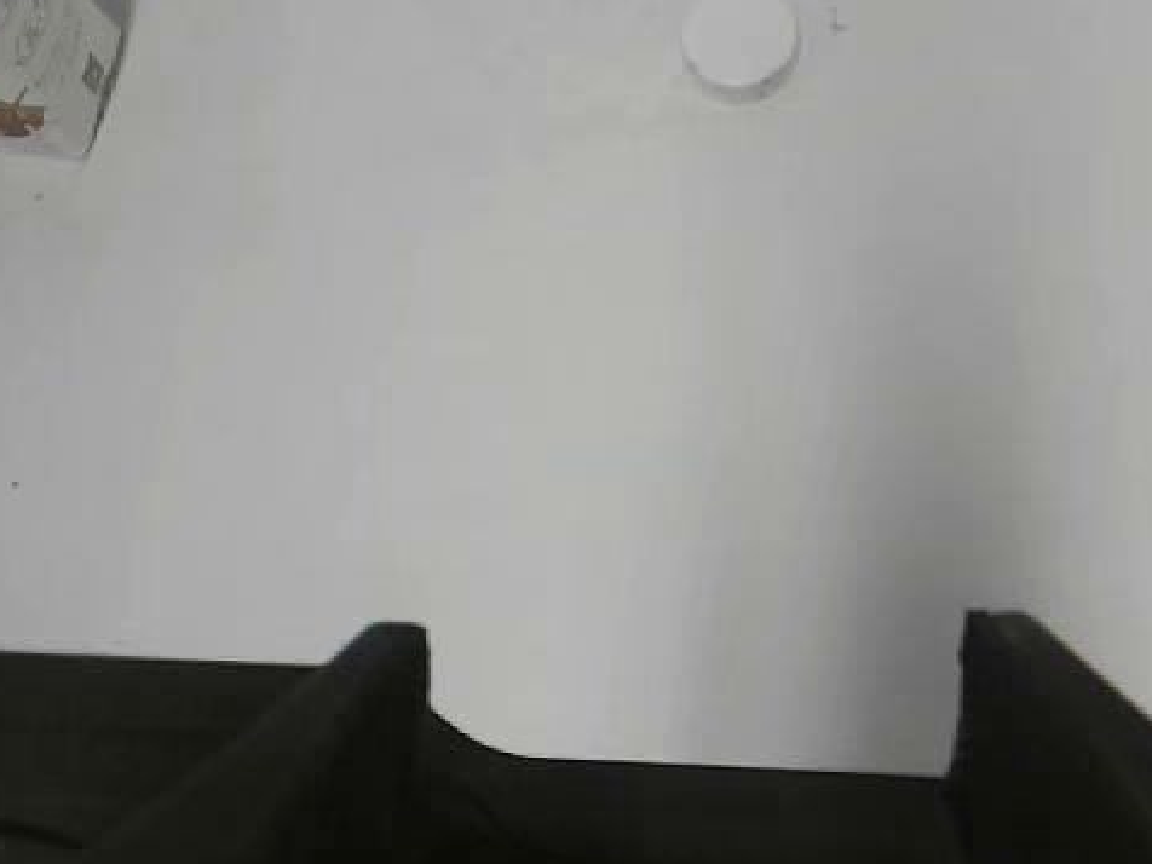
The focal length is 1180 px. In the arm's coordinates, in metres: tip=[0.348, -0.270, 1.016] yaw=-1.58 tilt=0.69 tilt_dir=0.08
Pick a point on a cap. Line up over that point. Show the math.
Cap: at (736, 42)
Spot straight below the gripper: (741, 752)
Offset right in the picture ~ 0.003 m
Offset up in the picture ~ 0.239 m
Picture right, in the arm's axes = (cos(yaw), sin(yaw)) = (cos(-1.58), sin(-1.58)) = (-0.009, -1.000)
Picture up, in the arm's axes = (-sin(yaw), cos(yaw)) = (1.000, -0.009)
Move = offset right * picture right + offset up * picture up = 0.003 * (-0.009, -1.000) + 0.239 * (1.000, -0.009) = (0.239, -0.005) m
Target = tip + move = (0.348, -0.270) + (0.239, -0.005) = (0.587, -0.275) m
Distance to move = sqrt(0.239**2 + (-0.005)**2) = 0.239 m
Lined up to begin with (within 0.02 m)? 0.239 >= 0.02, so no
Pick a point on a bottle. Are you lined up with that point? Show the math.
Bottle: at (13, 42)
Spot straight below the gripper: (741, 752)
Offset right in the picture ~ -0.220 m
Offset up in the picture ~ 0.215 m
Picture right, in the arm's axes = (cos(yaw), sin(yaw)) = (cos(-1.58), sin(-1.58)) = (-0.009, -1.000)
Picture up, in the arm's axes = (-sin(yaw), cos(yaw)) = (1.000, -0.009)
Move = offset right * picture right + offset up * picture up = -0.220 * (-0.009, -1.000) + 0.215 * (1.000, -0.009) = (0.217, 0.218) m
Target = tip + move = (0.348, -0.270) + (0.217, 0.218) = (0.565, -0.052) m
Distance to move = sqrt(0.217**2 + 0.218**2) = 0.308 m
Lined up (within 0.02 m)? 0.308 >= 0.02, so no
